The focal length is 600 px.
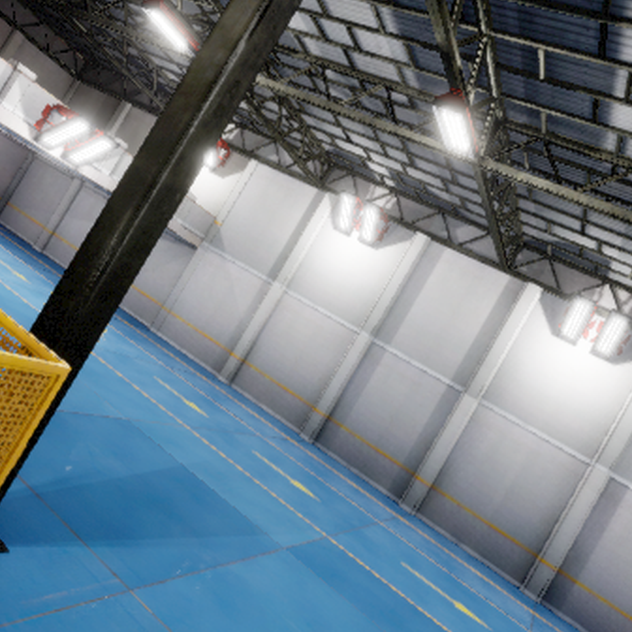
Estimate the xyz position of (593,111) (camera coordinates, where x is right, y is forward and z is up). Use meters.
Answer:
(4.86, 10.58, 3.59)

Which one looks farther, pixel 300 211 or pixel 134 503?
pixel 300 211

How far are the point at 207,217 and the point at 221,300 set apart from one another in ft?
11.1

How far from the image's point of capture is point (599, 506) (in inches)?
670

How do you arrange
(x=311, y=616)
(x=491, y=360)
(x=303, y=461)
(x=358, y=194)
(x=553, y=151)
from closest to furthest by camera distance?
(x=311, y=616) < (x=553, y=151) < (x=303, y=461) < (x=491, y=360) < (x=358, y=194)

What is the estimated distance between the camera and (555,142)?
12.0 meters

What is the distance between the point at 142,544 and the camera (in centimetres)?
741

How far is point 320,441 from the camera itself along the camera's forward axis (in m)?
20.3

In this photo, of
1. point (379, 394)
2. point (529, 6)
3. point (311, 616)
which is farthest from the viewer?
point (379, 394)

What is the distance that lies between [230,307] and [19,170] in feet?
47.7

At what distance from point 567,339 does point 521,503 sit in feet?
16.3

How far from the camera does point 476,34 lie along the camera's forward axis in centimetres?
988

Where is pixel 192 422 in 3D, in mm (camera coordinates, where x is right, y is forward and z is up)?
(-2917, 14212, -2491)

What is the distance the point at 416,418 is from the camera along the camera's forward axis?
1937 centimetres

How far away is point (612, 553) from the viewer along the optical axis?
54.7 ft

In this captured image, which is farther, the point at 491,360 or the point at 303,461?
the point at 491,360

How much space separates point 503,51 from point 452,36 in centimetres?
197

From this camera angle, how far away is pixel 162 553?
24.5 feet

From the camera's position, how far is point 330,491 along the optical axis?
15.4 m

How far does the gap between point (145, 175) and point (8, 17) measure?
84.4 ft

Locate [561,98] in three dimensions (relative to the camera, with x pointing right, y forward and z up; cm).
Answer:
(442, 1085, 393)

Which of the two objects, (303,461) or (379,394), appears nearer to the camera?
(303,461)

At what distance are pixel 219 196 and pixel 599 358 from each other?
50.0 feet
